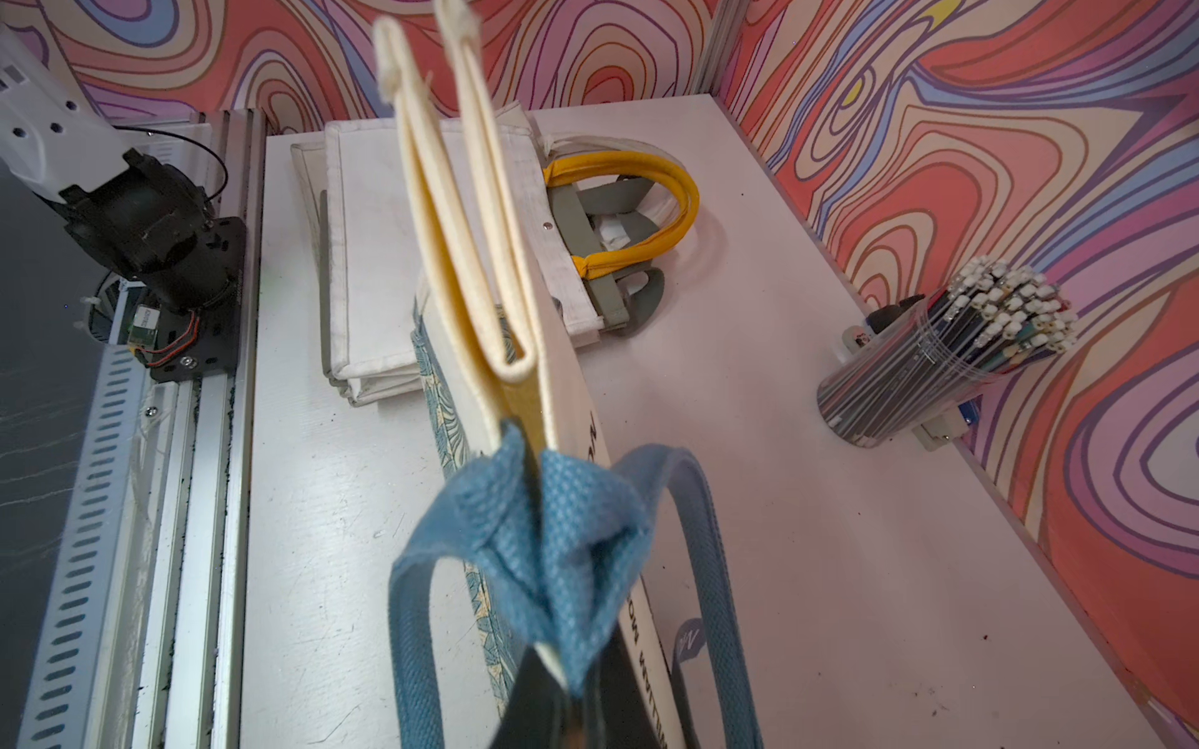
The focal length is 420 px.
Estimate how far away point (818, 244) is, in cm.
60.7
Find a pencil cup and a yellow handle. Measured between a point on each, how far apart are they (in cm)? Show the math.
Pencil cup: pixel (905, 378), depth ≈ 36.9 cm
Yellow handle: pixel (568, 170), depth ≈ 52.9 cm
Offset in the image plane ≈ 38.8 cm
Depth offset = 52.9 - 36.9 = 16.0 cm
Distance = sqrt(offset in the image plane^2 + depth offset^2) = sqrt(38.8^2 + 16.0^2) = 42.0 cm
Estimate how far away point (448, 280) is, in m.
0.071
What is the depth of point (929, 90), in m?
0.460
